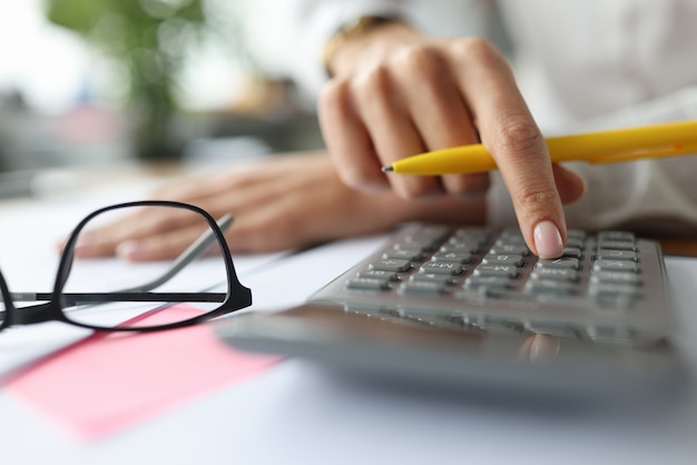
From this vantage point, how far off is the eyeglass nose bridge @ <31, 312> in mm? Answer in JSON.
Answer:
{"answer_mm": 284}
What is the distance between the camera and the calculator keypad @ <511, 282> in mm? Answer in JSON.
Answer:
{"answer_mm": 271}
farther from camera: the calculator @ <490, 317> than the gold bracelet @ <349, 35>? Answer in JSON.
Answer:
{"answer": false}
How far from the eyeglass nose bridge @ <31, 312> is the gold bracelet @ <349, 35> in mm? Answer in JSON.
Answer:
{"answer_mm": 273}
